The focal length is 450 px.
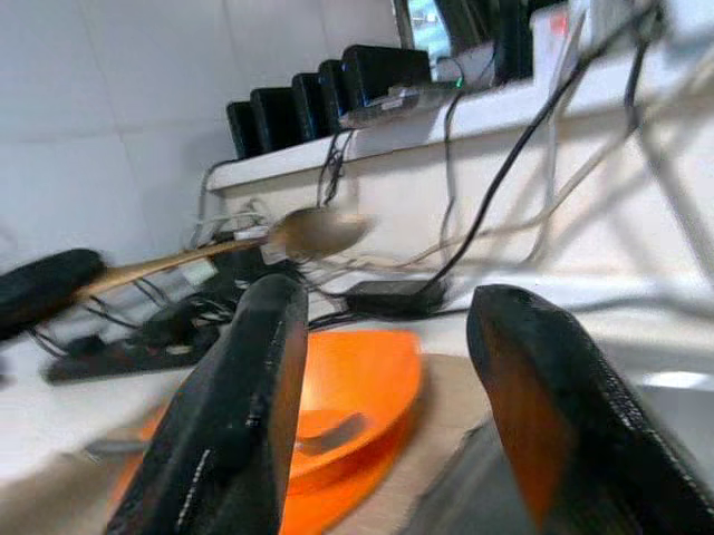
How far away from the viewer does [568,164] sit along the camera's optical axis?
17.27 inches

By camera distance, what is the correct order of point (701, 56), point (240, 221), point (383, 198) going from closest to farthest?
point (701, 56)
point (383, 198)
point (240, 221)

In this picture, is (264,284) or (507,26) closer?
(264,284)

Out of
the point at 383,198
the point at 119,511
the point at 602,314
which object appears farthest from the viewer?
the point at 383,198

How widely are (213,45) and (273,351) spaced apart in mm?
964

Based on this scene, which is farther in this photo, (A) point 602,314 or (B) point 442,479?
(A) point 602,314

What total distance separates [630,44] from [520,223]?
0.193m

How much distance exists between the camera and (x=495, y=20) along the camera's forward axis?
19.68 inches

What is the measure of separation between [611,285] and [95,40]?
86.7 cm

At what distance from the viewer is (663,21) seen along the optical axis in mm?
329

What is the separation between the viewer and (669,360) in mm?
347

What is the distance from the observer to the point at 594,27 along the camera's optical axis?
37.8 centimetres

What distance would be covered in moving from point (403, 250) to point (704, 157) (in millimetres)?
340

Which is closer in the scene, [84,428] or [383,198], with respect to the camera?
[84,428]

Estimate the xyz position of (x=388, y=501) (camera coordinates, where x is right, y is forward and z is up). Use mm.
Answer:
(19, 268, -147)

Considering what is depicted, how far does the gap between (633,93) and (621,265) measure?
6.62 inches

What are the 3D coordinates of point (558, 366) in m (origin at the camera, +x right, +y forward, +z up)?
(0.030, 0.067, -0.016)

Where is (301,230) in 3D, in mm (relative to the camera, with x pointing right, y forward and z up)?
(-42, 329, 23)

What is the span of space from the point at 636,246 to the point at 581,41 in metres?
0.198

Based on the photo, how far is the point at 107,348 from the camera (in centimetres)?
62.7

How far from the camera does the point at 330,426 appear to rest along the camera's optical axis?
1.144 feet

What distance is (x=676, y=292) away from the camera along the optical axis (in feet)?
1.340

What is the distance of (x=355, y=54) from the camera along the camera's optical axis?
0.602 meters
